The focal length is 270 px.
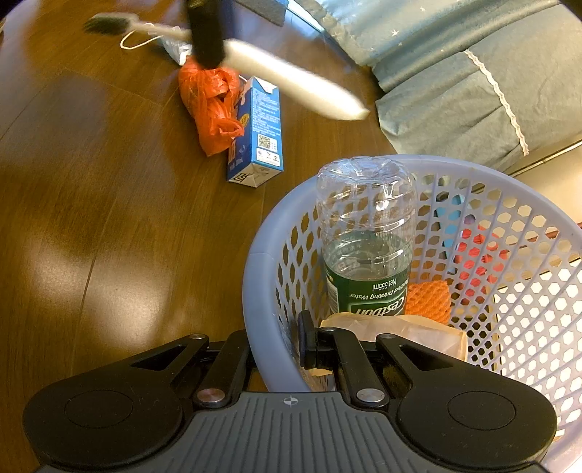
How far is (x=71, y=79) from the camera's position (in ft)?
0.764

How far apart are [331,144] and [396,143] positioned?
359mm

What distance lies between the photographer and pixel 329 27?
2.387 feet

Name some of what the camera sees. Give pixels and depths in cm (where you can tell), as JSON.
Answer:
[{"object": "clear water bottle", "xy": [366, 233]}, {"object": "wooden floor", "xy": [91, 218], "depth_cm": 23.8}, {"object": "blue carton", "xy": [260, 127], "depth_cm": 34.5}]

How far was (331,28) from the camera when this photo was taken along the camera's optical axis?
28.75 inches

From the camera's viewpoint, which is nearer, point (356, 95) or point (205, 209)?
point (205, 209)

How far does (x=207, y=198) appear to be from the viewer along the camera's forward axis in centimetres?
33.8

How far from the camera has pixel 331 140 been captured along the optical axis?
0.532 metres

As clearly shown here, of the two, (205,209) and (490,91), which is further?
(490,91)

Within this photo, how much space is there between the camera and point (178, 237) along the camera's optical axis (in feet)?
0.988

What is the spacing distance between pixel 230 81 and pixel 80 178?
24.0cm

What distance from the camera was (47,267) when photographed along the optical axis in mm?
199

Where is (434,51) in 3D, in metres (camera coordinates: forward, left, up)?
(0.647, -0.494, 0.699)

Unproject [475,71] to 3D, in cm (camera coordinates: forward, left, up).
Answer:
(53.0, -53.9, 54.5)

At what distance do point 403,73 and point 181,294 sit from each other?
95.6cm

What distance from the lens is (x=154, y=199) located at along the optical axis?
290 mm

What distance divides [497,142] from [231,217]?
0.789 meters

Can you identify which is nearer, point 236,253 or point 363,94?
point 236,253
